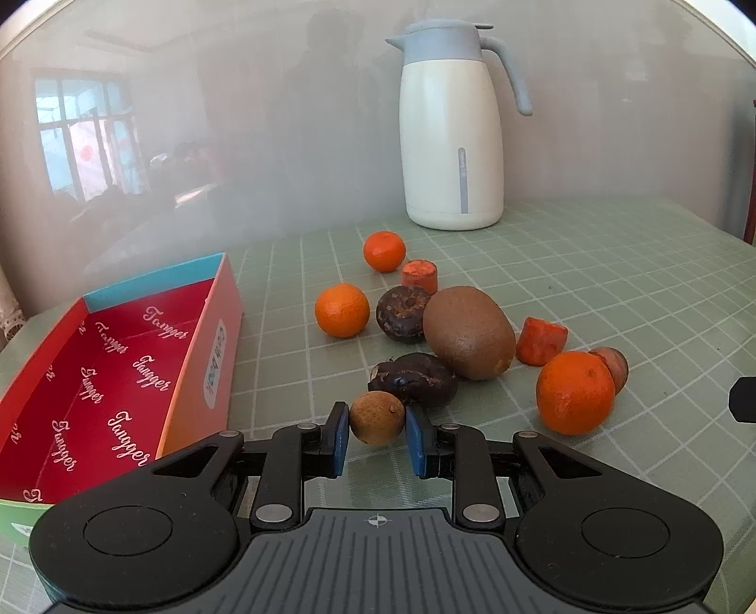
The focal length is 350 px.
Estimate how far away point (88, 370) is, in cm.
24.5
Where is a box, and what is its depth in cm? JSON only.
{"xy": [130, 378], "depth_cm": 23.5}
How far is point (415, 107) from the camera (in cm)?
34.8
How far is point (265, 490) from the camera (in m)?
0.07
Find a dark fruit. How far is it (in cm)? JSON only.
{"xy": [416, 378], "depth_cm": 16.4}
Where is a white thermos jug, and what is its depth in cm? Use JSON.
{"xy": [450, 124], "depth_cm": 34.2}
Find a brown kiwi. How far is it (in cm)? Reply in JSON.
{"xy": [466, 327], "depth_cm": 18.6}
